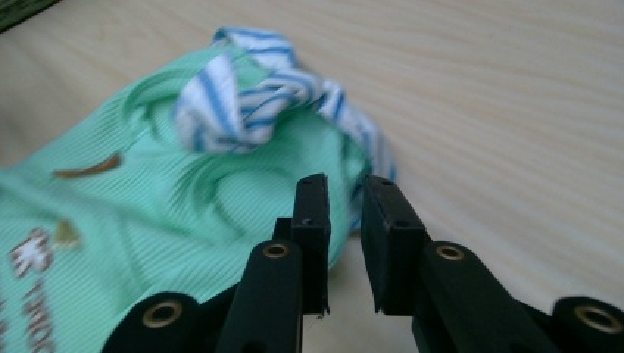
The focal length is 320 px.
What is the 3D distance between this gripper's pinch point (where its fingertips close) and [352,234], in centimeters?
2.9

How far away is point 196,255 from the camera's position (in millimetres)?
129

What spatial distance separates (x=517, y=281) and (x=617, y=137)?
9.3 centimetres

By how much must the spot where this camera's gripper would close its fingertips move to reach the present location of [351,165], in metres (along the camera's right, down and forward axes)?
(0.009, -0.011, 0.032)

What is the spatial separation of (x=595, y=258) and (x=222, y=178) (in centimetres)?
16.1

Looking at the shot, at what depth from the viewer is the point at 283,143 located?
0.496 feet

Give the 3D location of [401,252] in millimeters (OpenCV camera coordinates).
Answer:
(20, 17, 72)

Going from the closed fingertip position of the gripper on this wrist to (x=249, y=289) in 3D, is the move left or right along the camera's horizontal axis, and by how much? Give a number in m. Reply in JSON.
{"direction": "left", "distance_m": 0.020}

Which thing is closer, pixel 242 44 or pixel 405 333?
pixel 405 333

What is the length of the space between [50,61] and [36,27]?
61mm

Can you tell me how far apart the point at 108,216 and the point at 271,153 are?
0.09 m

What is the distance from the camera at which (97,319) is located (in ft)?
0.45

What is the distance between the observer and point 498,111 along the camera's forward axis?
0.554 ft

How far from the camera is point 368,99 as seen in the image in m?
0.18

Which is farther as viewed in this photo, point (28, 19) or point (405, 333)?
point (28, 19)

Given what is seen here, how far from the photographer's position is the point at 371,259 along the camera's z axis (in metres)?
0.09

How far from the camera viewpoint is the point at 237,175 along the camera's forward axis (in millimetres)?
152

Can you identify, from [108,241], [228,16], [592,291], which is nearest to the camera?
[592,291]

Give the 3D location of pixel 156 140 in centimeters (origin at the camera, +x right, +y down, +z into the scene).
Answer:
(-8.4, -1.9, 17.4)

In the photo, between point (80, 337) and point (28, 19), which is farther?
point (28, 19)

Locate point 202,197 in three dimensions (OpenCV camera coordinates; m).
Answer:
(-0.051, 0.010, 0.148)

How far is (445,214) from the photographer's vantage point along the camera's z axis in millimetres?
143

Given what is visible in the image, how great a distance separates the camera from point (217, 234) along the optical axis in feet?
0.45

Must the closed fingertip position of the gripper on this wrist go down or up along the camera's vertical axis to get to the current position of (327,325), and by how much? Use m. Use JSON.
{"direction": "down", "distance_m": 0.052}

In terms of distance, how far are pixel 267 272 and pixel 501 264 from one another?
111 mm

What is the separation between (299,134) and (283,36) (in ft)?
0.36

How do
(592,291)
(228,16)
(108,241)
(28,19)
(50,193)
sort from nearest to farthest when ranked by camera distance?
(592,291) < (108,241) < (50,193) < (228,16) < (28,19)
